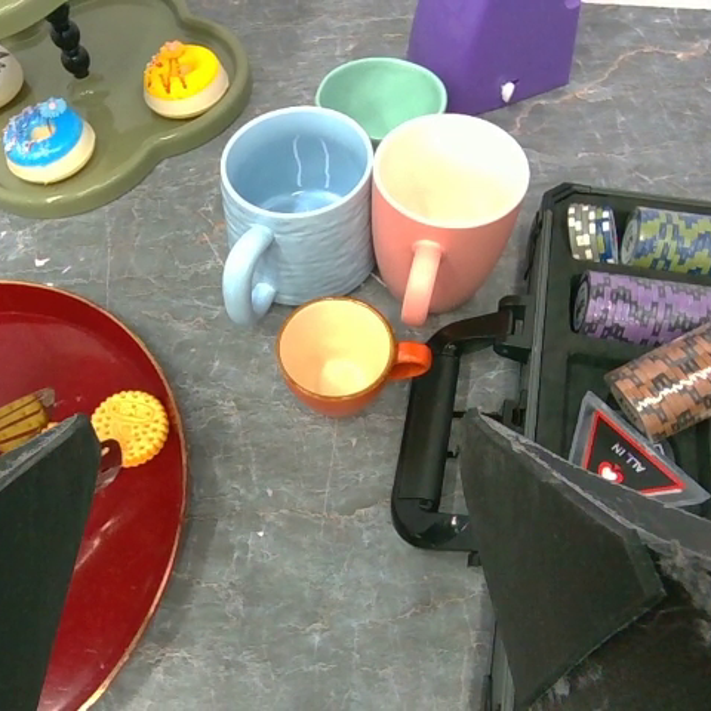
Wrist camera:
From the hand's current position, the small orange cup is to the right.
